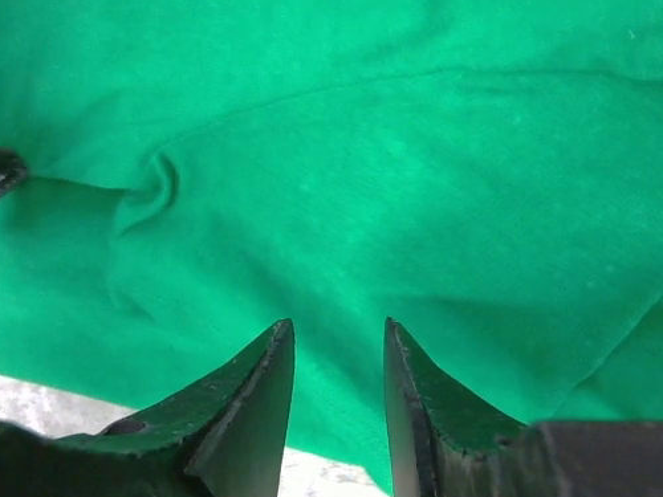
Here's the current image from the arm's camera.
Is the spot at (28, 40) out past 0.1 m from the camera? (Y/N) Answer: Y
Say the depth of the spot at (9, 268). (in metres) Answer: 0.260 m
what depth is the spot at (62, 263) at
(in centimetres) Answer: 24.3 cm
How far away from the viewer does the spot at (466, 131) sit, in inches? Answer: 5.9 in
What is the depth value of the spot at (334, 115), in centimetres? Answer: 16.7 cm
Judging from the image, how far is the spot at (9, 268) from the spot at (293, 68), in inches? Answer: 7.3 in
